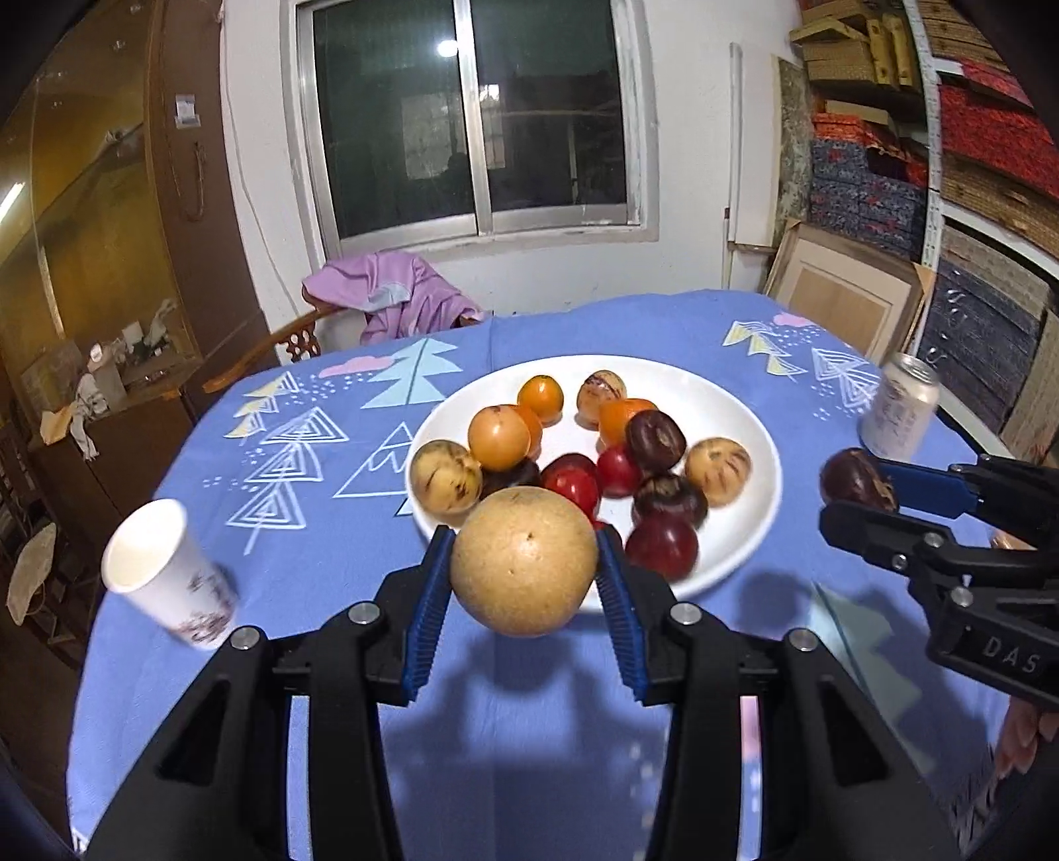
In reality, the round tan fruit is 4 cm wide.
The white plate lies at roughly 29 cm from the camera.
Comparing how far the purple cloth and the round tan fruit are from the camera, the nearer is the round tan fruit.
